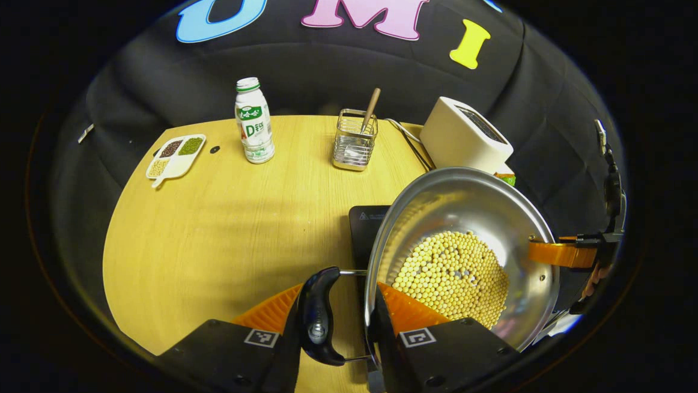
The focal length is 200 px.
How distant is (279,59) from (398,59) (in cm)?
35.8

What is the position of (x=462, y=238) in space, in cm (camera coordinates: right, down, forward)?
(15.1, 6.2, 21.7)

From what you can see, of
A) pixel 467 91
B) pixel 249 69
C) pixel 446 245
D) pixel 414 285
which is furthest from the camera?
pixel 467 91

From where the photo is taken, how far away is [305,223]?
0.302 metres

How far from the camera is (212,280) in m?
0.209

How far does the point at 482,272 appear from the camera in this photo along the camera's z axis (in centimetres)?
18.6

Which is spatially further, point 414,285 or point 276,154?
point 276,154

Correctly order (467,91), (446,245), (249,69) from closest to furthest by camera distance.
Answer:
(446,245) → (249,69) → (467,91)

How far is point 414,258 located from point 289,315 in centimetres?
15.2

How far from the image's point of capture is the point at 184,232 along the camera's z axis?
243 millimetres

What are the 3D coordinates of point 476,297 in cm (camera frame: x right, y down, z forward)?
(15.6, 13.5, 16.2)

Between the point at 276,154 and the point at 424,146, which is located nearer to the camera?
the point at 276,154

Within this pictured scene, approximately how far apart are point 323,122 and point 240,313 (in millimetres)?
535

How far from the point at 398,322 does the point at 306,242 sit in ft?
0.733

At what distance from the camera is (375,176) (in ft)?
1.280

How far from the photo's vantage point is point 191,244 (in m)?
0.236

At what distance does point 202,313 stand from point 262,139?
0.363m

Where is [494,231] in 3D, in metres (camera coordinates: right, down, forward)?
(0.212, 0.056, 0.216)

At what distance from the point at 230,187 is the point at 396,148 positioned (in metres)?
0.396

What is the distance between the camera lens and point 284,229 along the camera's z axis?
11.40 inches

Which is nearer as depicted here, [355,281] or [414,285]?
[414,285]

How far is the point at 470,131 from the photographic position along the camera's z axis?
0.302 metres

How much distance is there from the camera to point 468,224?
8.80 inches
